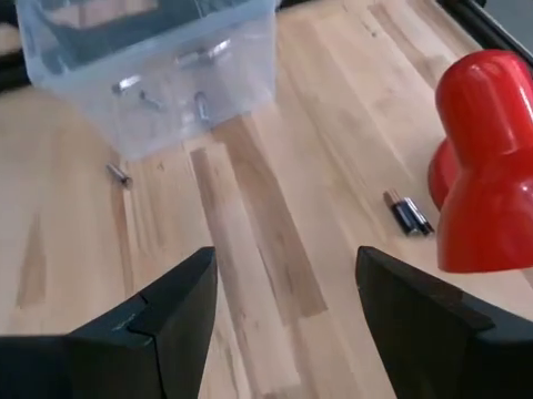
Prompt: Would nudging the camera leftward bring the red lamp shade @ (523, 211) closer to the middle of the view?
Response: no

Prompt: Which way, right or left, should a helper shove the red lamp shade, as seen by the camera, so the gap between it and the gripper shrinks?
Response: left

